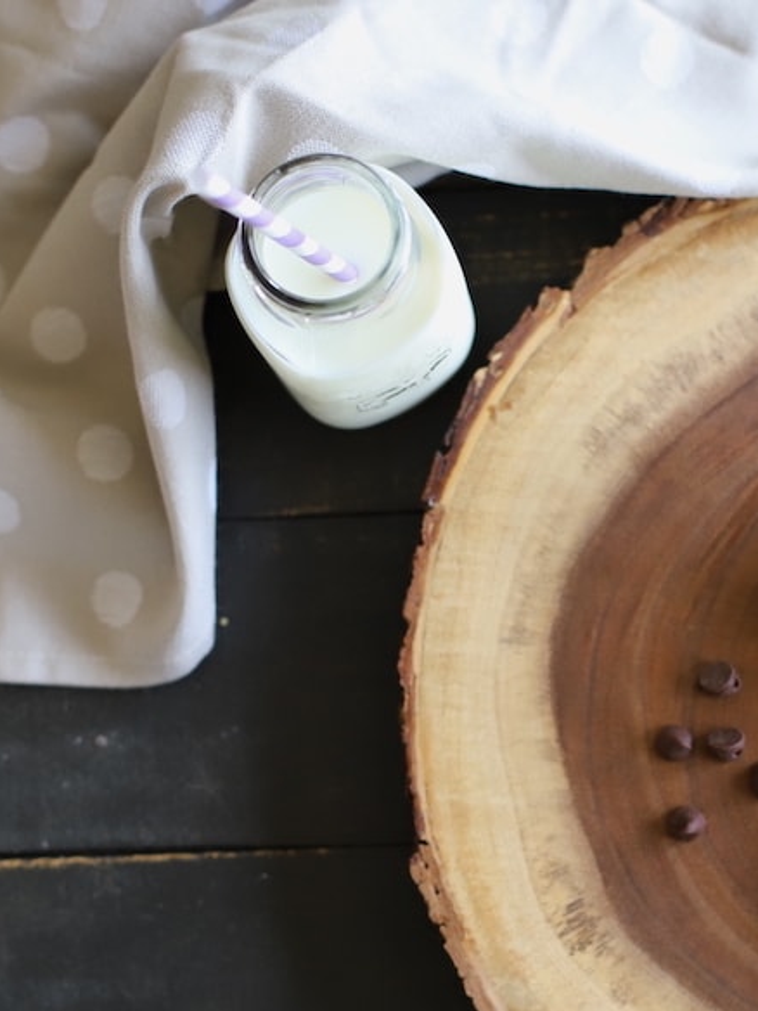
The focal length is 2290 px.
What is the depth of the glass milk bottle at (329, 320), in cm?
60.4
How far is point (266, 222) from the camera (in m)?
0.57
